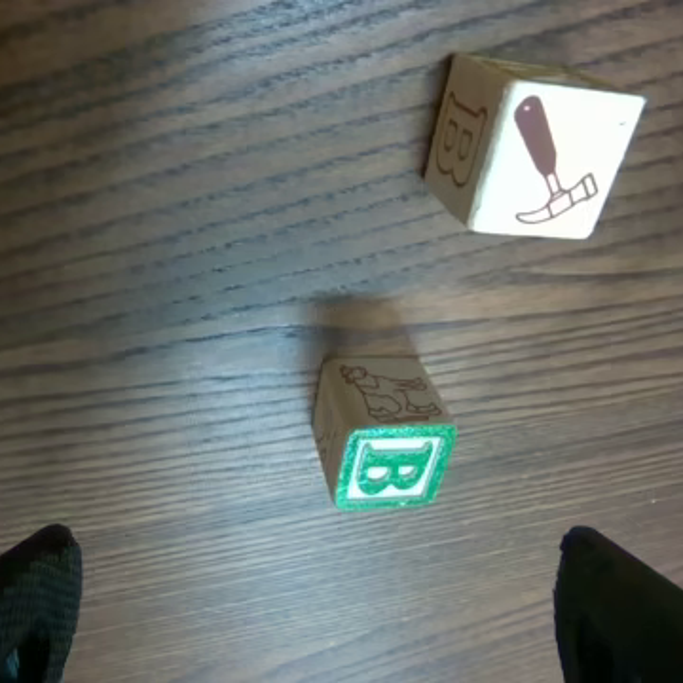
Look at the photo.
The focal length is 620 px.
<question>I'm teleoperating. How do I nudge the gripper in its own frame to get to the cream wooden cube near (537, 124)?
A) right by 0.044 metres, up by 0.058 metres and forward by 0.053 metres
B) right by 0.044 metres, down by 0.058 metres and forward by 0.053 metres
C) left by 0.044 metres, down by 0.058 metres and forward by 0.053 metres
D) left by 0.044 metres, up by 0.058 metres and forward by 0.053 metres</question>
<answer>A</answer>
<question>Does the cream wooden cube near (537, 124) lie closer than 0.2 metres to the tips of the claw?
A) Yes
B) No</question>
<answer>A</answer>
